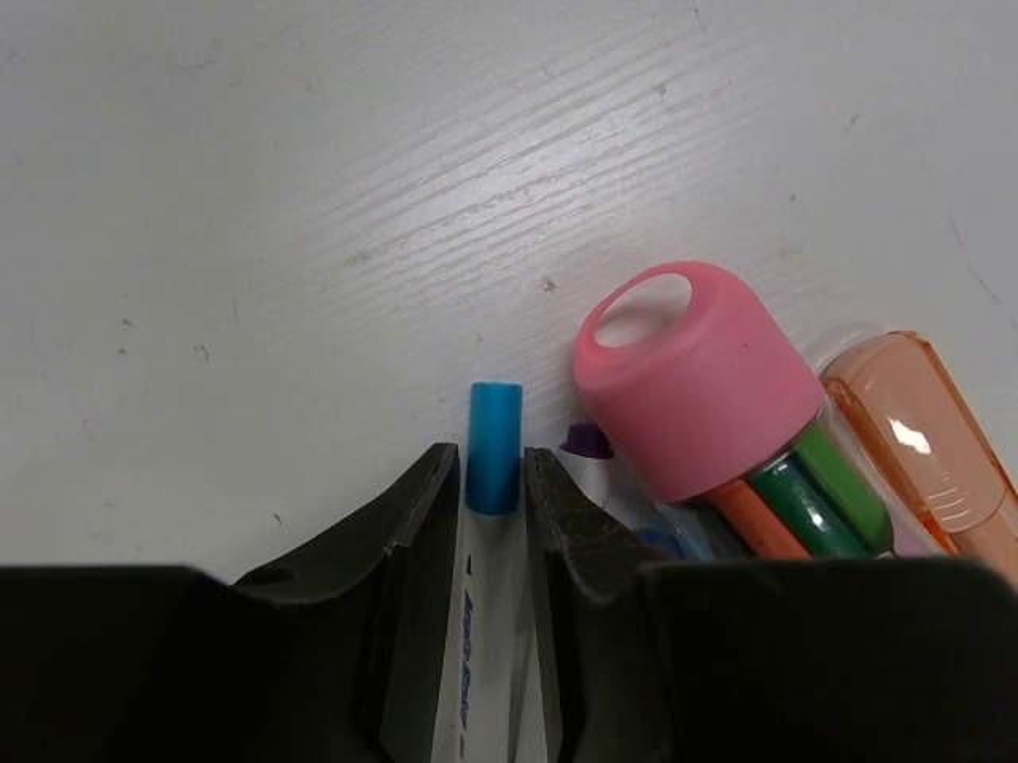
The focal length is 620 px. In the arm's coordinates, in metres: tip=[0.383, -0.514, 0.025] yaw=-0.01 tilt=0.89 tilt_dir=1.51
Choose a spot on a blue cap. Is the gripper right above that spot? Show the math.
Blue cap: at (497, 404)
Going straight down, the gripper lands at: (489, 458)
Gap right in the picture ~ 0.002 m
Gap up in the picture ~ 0.013 m
Picture right, in the arm's axes = (cos(yaw), sin(yaw)) = (cos(-0.01), sin(-0.01)) = (1.000, -0.010)
Picture up, in the arm's axes = (-sin(yaw), cos(yaw)) = (0.010, 1.000)
Move = gap right * picture right + gap up * picture up = 0.002 * (1.000, -0.010) + 0.013 * (0.010, 1.000) = (0.002, 0.013) m
New position = tip + move = (0.383, -0.514) + (0.002, 0.013) = (0.385, -0.501) m
Length of the move = sqrt(0.002**2 + 0.013**2) = 0.013 m
Lined up (within 0.02 m)? 0.013 < 0.02, so yes
